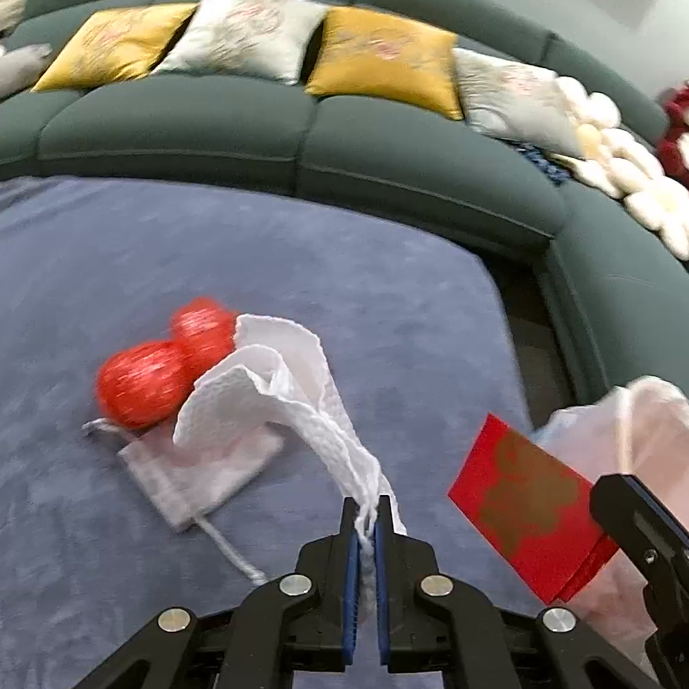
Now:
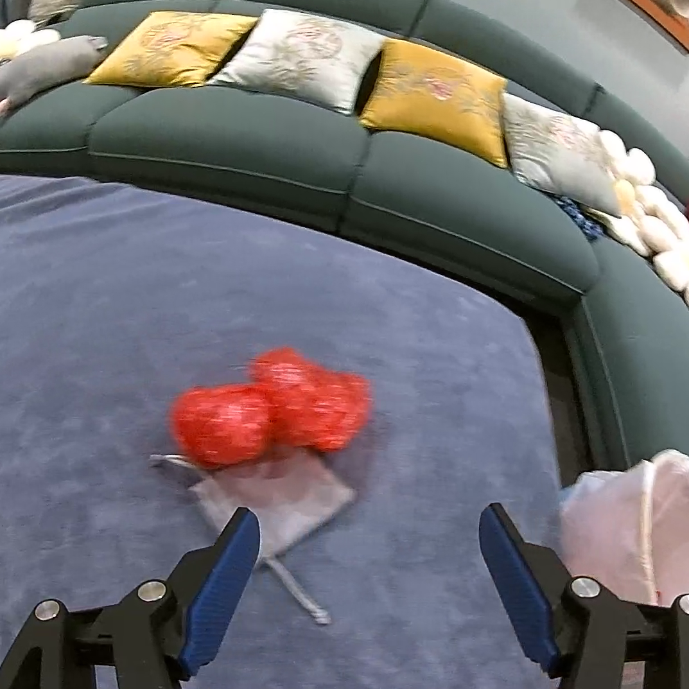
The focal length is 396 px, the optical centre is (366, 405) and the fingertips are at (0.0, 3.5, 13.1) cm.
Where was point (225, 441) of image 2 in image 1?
[140, 396]
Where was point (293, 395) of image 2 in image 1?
[206, 341]
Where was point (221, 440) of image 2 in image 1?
[135, 396]
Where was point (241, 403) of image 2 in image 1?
[156, 357]
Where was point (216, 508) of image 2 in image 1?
[143, 471]
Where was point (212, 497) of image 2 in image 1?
[138, 459]
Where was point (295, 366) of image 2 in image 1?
[210, 312]
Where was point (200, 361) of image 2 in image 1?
[132, 328]
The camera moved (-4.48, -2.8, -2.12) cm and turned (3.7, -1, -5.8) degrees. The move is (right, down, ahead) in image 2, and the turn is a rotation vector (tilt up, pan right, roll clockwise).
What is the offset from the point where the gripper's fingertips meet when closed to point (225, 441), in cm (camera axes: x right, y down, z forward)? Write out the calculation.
Match in image 1: (140, 396)
Lens distortion: too large to triangulate
Estimated depth ≈ 24.1 cm
Right of the camera ≈ -9.0 cm
Down from the camera ≈ 2.3 cm
From the fingertips = (right, down, depth) - fingertips = (-9.0, 2.3, 24.1) - (0.0, 3.5, 13.1) = (-9.0, -1.2, 11.0) cm
Between the fingers? no
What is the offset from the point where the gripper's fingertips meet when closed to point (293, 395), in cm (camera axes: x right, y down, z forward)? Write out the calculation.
Match in image 1: (206, 341)
Lens distortion: too large to triangulate
Estimated depth ≈ 25.8 cm
Right of the camera ≈ -4.9 cm
Down from the camera ≈ -0.6 cm
From the fingertips = (right, down, depth) - fingertips = (-4.9, -0.6, 25.8) - (0.0, 3.5, 13.1) = (-4.9, -4.1, 12.7) cm
Between the fingers? no
